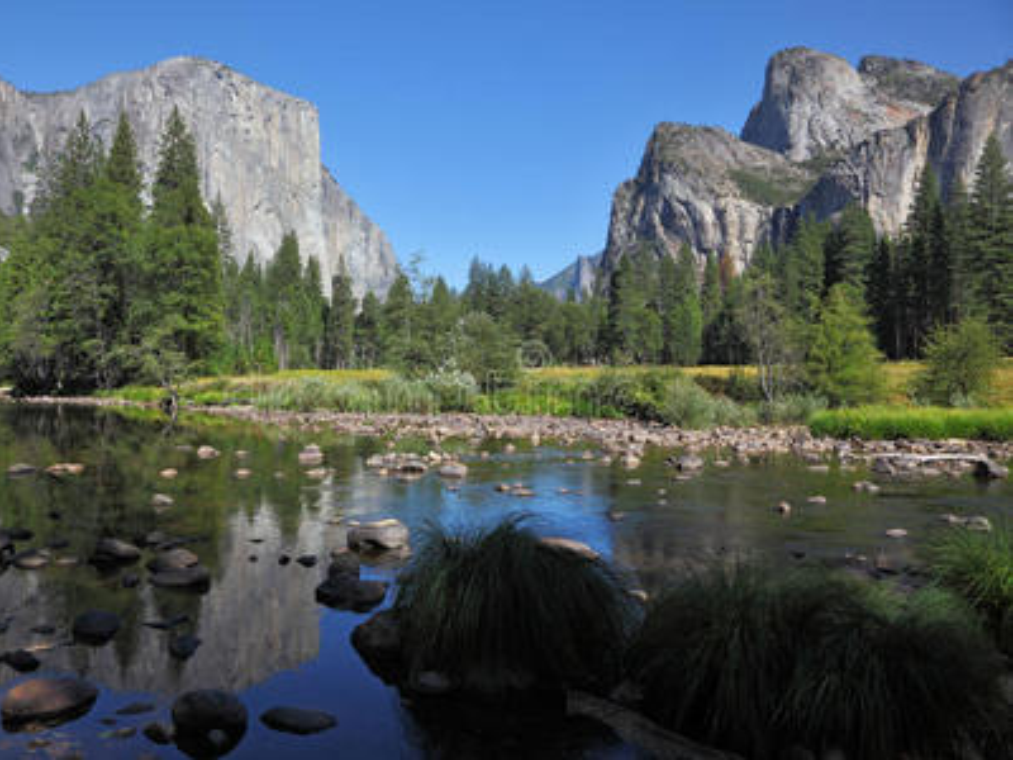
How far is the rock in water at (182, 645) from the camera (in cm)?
621.5
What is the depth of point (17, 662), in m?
5.863
